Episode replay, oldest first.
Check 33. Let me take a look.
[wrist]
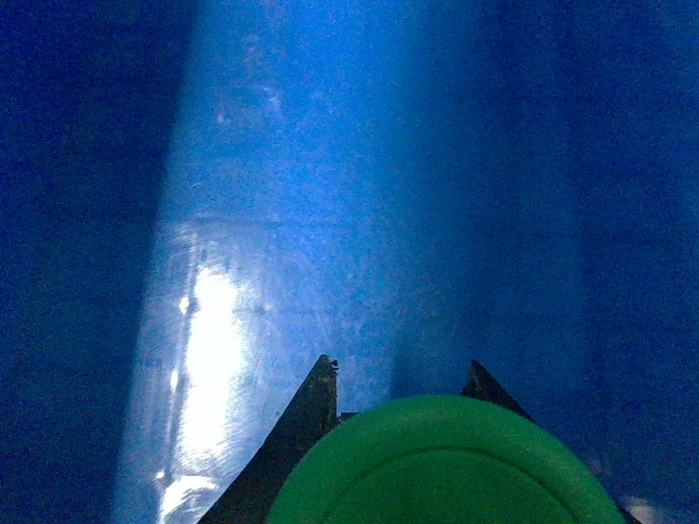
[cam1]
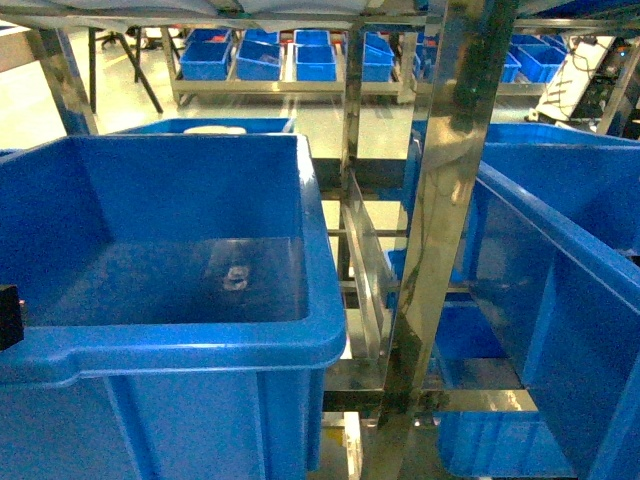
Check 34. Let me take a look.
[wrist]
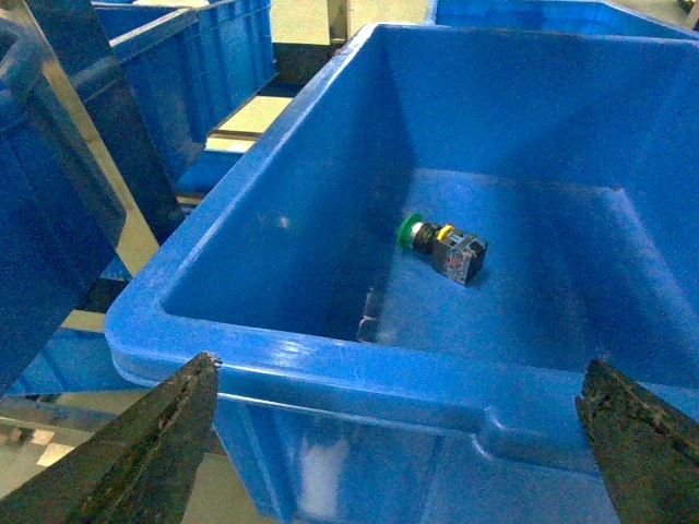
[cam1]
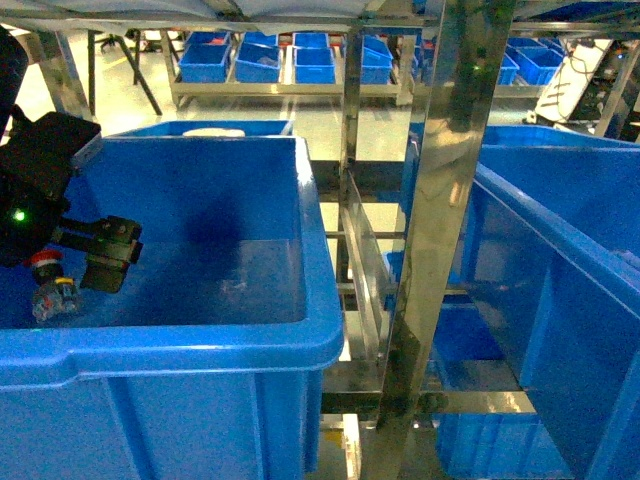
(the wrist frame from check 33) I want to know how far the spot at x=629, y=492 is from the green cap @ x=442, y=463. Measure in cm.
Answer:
approx. 14.1 cm
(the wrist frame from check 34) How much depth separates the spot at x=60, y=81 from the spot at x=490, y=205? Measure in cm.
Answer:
approx. 29.5 cm
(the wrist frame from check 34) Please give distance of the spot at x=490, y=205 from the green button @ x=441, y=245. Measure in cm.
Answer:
approx. 15.2 cm
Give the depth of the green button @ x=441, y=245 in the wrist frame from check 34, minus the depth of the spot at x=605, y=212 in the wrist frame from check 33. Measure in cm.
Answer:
20.9 cm
